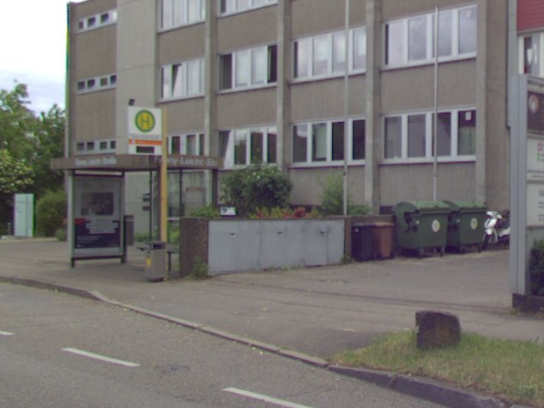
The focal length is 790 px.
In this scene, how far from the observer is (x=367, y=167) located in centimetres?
2771

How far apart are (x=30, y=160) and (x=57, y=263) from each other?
2569 centimetres

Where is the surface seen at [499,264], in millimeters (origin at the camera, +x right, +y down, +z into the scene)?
(4739, 1239, 16050)

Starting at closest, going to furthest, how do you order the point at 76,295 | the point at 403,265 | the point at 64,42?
1. the point at 76,295
2. the point at 403,265
3. the point at 64,42

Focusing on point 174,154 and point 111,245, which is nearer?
point 174,154

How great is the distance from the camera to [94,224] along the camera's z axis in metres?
20.0

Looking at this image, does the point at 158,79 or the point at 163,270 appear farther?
the point at 158,79

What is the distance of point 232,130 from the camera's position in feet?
113

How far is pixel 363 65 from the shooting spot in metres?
28.2

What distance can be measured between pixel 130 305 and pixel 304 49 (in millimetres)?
21339

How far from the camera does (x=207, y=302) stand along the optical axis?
12.4m

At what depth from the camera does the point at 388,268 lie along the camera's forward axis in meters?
16.2

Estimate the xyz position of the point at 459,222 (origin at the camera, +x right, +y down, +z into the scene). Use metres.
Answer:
(5.11, 0.50, 21.20)

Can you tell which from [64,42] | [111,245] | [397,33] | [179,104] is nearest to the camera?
[111,245]

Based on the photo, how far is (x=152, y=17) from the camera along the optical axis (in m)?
38.9

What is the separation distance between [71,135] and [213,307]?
35367mm

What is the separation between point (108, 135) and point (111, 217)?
75.5ft

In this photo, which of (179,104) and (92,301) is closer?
(92,301)

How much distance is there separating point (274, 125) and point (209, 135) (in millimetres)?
3615

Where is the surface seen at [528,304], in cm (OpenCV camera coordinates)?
(337, 129, 1011)

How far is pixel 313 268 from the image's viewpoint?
646 inches

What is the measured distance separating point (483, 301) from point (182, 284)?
6029mm

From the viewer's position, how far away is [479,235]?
71.4 ft
